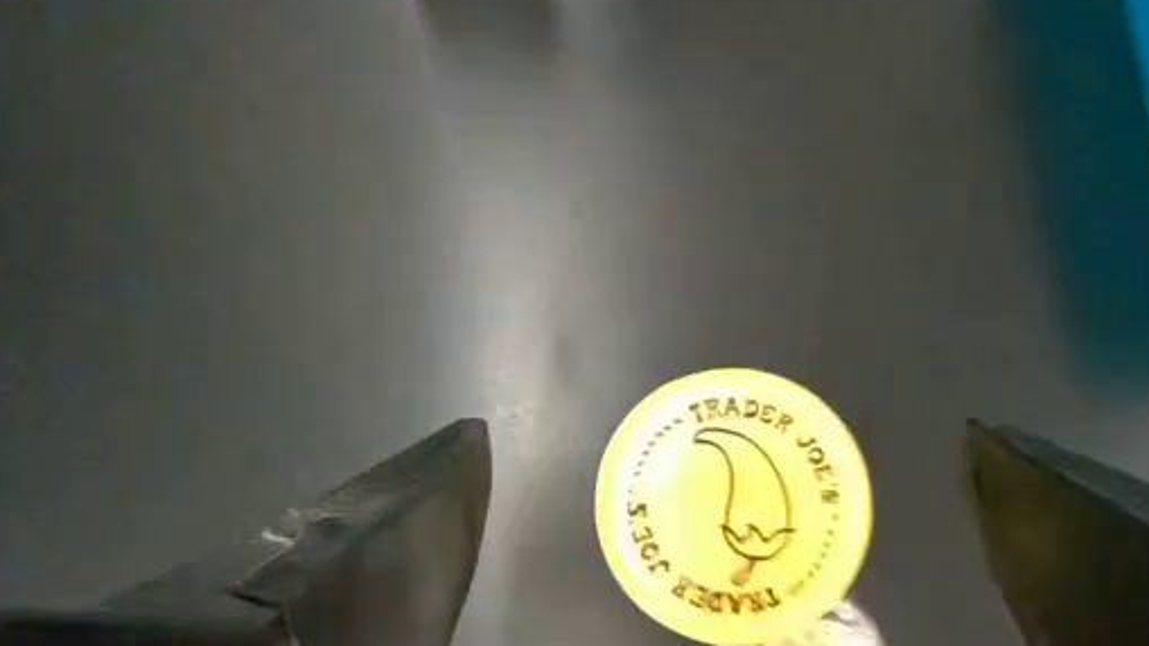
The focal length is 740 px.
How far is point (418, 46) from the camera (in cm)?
25.3
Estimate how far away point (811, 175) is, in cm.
24.7
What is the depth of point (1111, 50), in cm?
25.3
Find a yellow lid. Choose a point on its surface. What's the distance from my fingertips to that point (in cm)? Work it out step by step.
Where the fingertips would meet: at (746, 460), depth ≈ 10.9 cm
Yellow lid: at (734, 498), depth ≈ 12.6 cm
Forward = object depth − fingertip depth = 12.6 − 10.9 = 1.7 cm
Right of the fingertips ≈ 0.0 cm
Down from the fingertips ≈ 0.9 cm
Straight-line distance = √(forward² + right² + down²) = √(1.7² + 0.0² + 0.9²) = 1.9 cm
